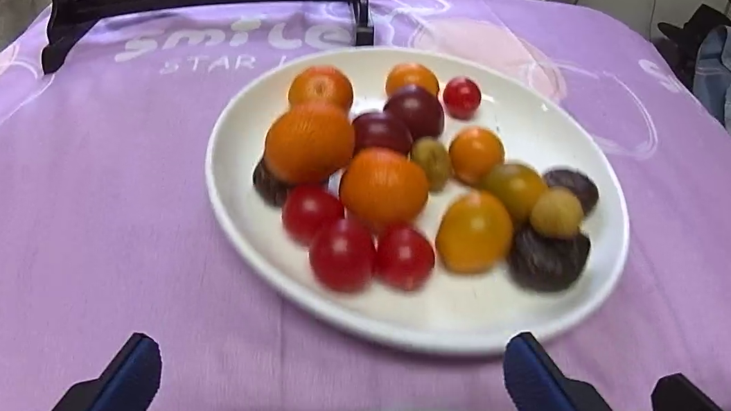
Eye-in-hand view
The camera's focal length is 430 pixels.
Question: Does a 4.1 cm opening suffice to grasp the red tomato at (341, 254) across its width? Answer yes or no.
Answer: yes

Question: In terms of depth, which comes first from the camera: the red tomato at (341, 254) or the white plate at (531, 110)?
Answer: The closer one is the red tomato.

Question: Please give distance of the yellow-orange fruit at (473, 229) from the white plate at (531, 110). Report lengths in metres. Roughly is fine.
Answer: I'd say 0.16 m.

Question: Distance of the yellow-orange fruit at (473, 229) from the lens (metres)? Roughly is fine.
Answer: Its depth is about 0.19 m.

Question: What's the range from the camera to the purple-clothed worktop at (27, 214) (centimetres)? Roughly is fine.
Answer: Maybe 23 cm.

